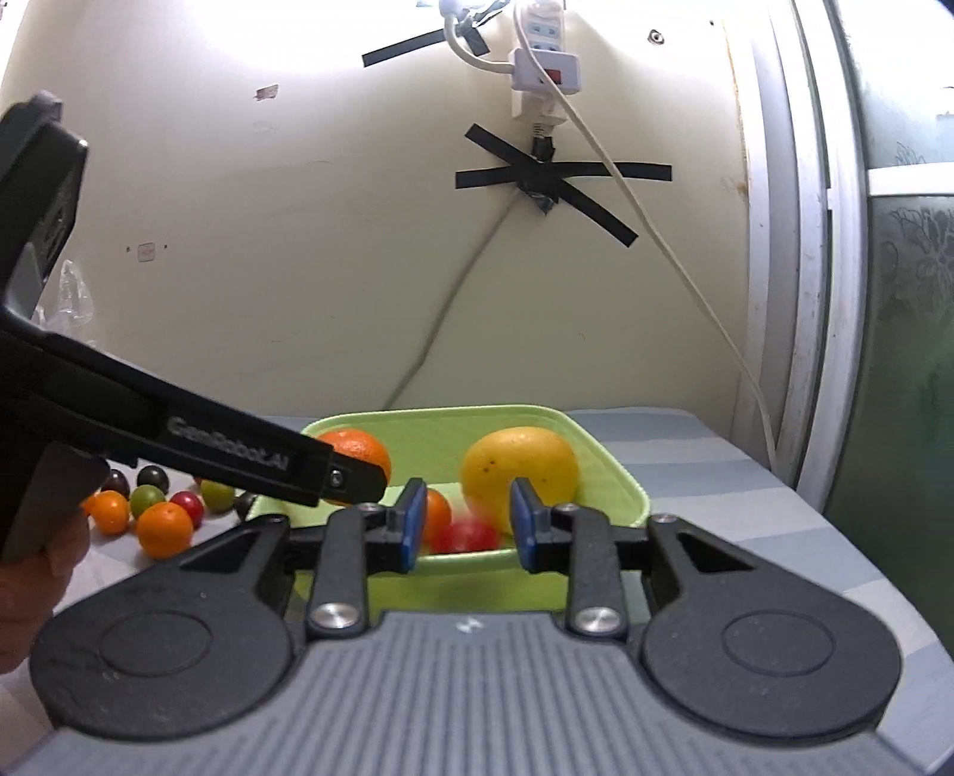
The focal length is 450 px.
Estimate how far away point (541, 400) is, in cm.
49.2
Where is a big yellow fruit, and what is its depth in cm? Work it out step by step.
Position in the image: (535, 453)
Opposite edges: (467, 501), (570, 446)
Size in the image = sqrt((570 - 467)^2 + (501 - 446)^2) = 117 px
Real size: about 6.1 cm
Depth = focal length * real size / size in the image = 450 * 6.1 / 117 = 23.5 cm
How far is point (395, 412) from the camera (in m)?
0.309
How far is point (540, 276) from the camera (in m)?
0.457
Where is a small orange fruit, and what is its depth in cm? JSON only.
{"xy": [164, 529], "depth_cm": 20.1}
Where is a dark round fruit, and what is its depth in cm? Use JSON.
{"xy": [150, 475], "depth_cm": 27.3}
